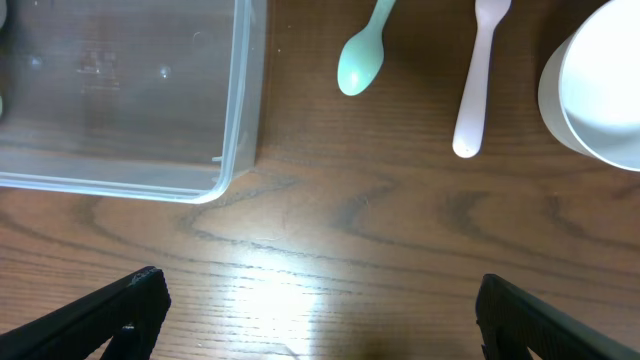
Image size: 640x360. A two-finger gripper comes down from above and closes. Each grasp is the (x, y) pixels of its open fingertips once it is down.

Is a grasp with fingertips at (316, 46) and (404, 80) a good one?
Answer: Yes

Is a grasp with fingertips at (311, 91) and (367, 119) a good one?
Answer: No

